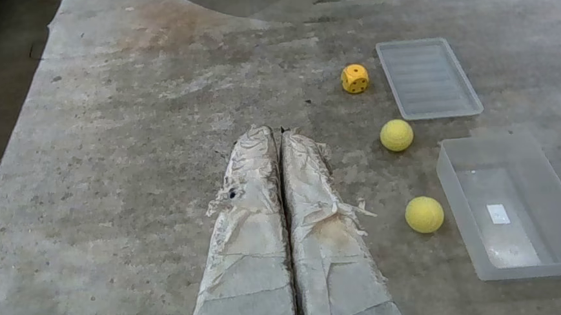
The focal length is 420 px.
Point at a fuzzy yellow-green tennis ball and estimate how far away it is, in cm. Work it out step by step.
Position in the image: (424, 210)
Opposite edges: (424, 196), (424, 233)
Size in pixels = 233 - 196 = 37 px
Physical size: about 6.7 cm
Depth = focal length * physical size / size in pixels = 420 * 6.7 / 37 = 76.1 cm
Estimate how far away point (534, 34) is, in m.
1.093
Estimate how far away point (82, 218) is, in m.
0.863
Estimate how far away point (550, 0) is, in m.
1.178
